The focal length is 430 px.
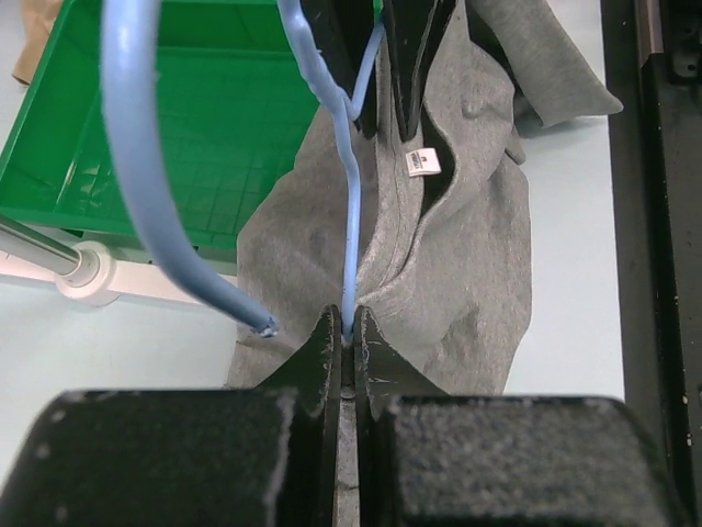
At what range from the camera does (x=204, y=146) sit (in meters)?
0.439

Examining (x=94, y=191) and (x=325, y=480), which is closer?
(x=325, y=480)

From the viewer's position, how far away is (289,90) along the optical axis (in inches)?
17.45

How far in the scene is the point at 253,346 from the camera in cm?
34.8

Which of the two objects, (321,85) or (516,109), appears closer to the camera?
(321,85)

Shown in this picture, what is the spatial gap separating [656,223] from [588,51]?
181mm

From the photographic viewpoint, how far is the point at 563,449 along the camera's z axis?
3.2cm

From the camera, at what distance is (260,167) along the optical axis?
0.423 meters

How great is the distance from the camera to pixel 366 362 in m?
0.093

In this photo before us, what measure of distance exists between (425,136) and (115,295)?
12.88 inches

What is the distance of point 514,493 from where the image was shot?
1.17 inches

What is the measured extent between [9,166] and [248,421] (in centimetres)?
47.9

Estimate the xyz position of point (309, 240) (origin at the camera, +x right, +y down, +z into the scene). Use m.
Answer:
(-0.035, -0.012, 0.319)

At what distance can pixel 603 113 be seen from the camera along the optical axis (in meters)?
0.361

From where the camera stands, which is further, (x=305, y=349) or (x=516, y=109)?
(x=516, y=109)

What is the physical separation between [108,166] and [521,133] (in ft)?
1.366

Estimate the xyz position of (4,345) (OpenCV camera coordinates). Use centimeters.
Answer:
(-33.5, 8.6, 40.2)
